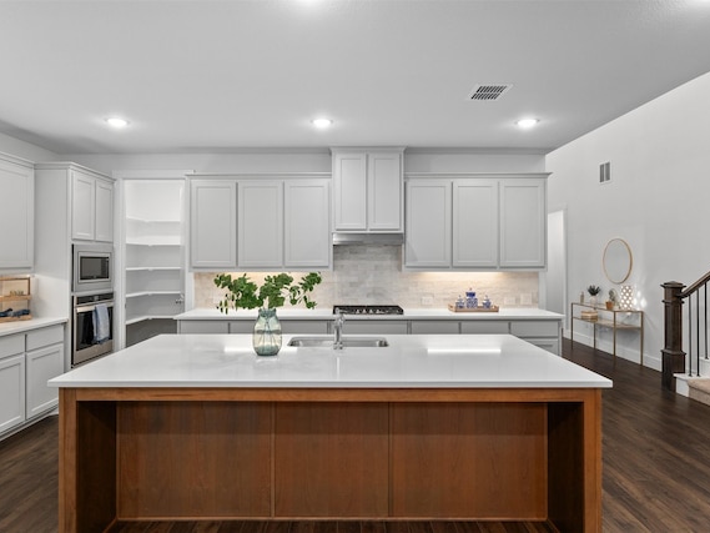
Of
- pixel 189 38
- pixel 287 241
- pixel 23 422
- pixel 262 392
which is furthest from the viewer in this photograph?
pixel 287 241

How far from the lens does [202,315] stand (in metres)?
4.82

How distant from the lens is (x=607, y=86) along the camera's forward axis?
11.5 ft

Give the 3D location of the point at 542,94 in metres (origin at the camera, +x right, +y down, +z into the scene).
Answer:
(1.45, -1.34, 3.64)

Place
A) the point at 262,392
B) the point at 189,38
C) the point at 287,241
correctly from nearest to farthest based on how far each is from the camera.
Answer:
the point at 262,392 < the point at 189,38 < the point at 287,241

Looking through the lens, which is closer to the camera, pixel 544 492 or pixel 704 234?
pixel 544 492

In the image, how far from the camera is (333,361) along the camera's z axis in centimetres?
256

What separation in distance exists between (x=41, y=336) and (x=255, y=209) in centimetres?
234

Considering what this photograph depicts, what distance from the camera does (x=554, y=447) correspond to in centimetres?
246

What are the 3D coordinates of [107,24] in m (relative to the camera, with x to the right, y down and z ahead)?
(-1.35, -1.32, 2.47)

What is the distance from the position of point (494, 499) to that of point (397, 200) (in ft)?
10.4

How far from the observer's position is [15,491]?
9.18 feet

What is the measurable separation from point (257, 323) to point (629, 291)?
19.0ft

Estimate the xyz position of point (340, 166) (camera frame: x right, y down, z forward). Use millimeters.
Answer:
(-168, -1084, 5013)

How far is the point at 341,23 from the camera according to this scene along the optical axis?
8.22ft

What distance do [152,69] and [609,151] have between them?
649cm

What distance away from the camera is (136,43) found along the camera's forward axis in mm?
2676

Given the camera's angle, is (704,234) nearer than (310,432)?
No

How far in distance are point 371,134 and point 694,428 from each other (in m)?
3.83

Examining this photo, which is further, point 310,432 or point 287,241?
point 287,241

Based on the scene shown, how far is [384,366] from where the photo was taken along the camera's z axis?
8.07 feet

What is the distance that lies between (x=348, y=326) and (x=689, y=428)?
10.1 ft

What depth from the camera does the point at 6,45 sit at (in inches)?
105
